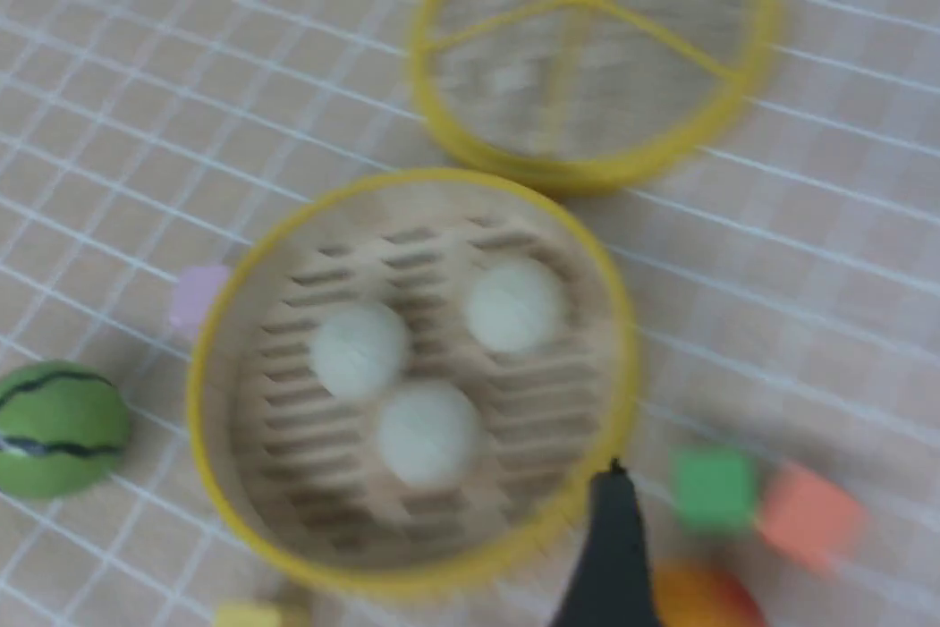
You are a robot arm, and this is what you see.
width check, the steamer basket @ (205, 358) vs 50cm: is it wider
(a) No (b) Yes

(a)

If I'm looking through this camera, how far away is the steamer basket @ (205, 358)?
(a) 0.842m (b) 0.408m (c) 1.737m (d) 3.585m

(b)

